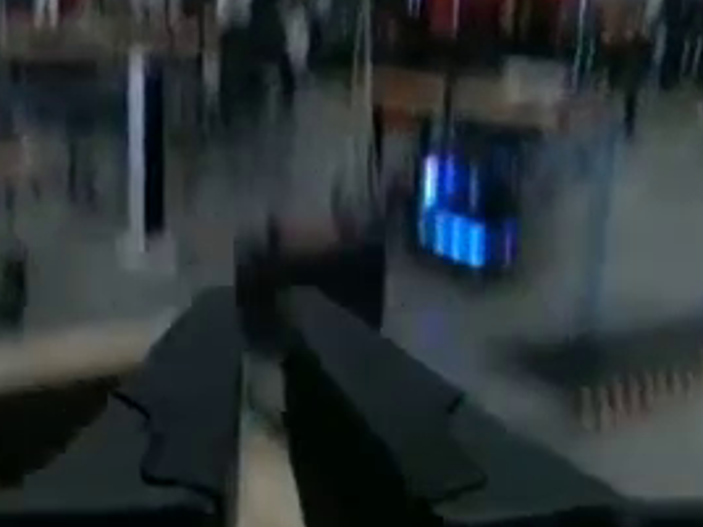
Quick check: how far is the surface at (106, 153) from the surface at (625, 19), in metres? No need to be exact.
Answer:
The real-world distance between the surface at (106, 153) and the surface at (625, 19) is approximately 2.5 meters.
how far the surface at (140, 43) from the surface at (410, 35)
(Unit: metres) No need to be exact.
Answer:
The surface at (140, 43) and the surface at (410, 35) sit about 1.3 meters from each other.
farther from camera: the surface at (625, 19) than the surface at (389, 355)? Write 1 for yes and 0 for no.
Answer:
1
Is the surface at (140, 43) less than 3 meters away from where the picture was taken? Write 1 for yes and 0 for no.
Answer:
0
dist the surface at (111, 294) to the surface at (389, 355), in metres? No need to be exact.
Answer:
The 3D distance between the surface at (111, 294) and the surface at (389, 355) comes to 3.4 meters.
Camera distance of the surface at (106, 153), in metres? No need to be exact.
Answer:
The distance from the camera to the surface at (106, 153) is 4.0 meters.
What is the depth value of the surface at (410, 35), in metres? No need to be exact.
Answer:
The camera is separated from the surface at (410, 35) by 4.2 meters.
